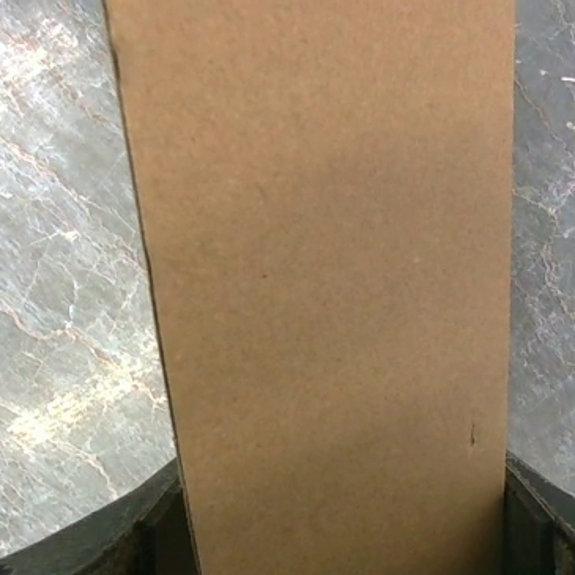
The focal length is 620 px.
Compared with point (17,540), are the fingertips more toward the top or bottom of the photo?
Top.
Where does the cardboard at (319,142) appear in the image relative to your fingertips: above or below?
Above.
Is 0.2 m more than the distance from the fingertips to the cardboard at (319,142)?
Yes.
